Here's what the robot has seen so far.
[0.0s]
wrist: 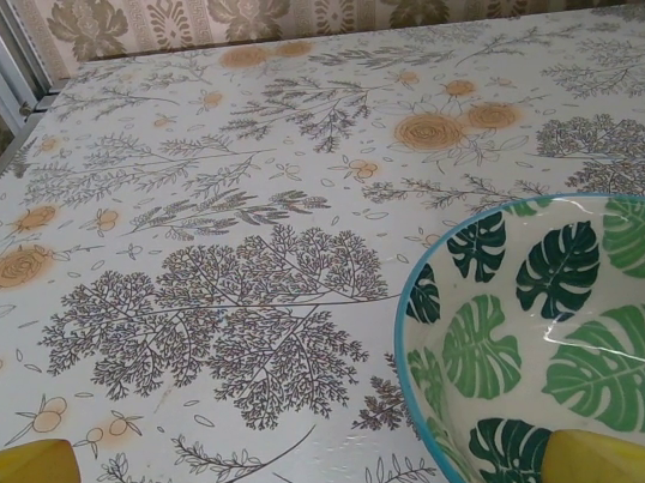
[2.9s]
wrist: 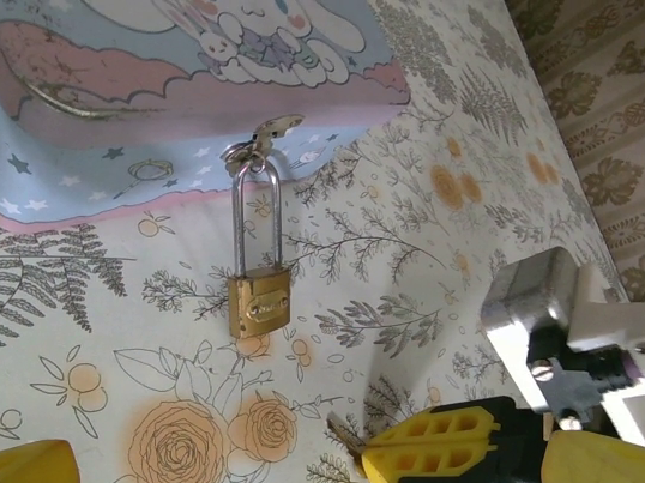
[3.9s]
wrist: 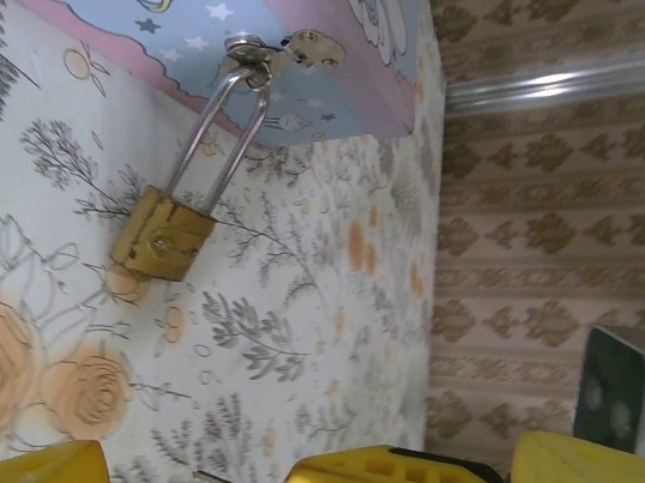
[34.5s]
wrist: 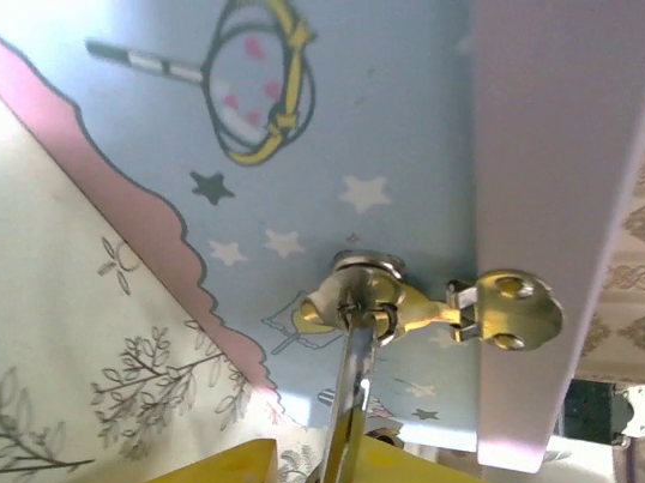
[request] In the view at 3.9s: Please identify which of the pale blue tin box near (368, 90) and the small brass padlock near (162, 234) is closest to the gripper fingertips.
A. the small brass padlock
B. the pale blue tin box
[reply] A. the small brass padlock
